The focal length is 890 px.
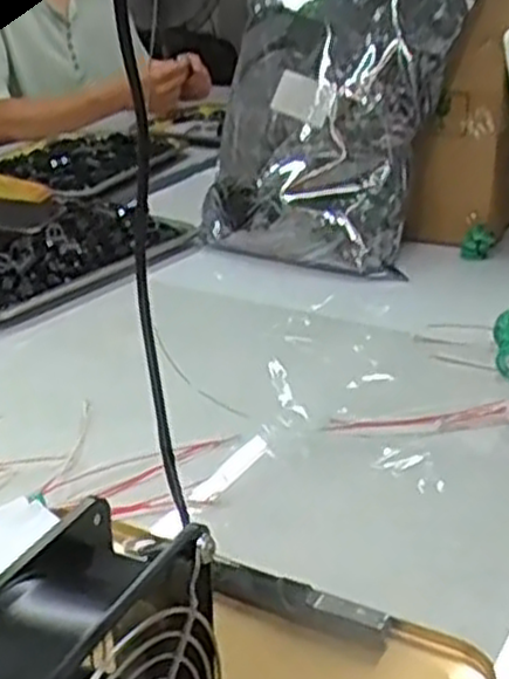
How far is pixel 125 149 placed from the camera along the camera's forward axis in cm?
137.7

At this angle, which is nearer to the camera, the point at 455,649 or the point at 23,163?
the point at 455,649

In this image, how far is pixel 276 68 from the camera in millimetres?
985

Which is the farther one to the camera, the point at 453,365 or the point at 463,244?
the point at 463,244

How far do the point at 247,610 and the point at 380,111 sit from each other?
650mm

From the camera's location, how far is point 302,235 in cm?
95.2

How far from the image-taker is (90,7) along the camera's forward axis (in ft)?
6.720

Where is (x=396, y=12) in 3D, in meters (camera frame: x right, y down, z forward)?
(0.139, -0.323, 0.905)

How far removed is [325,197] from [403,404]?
0.759 feet

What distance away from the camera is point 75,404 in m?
0.688

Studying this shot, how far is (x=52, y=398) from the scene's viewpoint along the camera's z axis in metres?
0.698

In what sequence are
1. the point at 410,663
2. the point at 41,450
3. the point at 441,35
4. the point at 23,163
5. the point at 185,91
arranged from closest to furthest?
1. the point at 410,663
2. the point at 41,450
3. the point at 441,35
4. the point at 23,163
5. the point at 185,91

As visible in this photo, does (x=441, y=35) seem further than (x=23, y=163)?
No

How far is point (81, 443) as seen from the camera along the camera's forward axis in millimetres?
634

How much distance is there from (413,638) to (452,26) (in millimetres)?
708

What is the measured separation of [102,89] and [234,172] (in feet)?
2.201

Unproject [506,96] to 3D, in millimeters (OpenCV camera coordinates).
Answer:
(253, -243, 920)

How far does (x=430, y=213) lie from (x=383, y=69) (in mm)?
194

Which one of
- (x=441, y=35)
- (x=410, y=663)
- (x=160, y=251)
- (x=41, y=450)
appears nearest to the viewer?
(x=410, y=663)

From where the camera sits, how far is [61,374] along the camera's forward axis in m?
0.728

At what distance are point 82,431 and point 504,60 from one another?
0.572m

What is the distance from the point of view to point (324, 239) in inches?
37.26

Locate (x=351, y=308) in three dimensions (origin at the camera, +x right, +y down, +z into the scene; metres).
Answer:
(0.101, -0.032, 0.929)
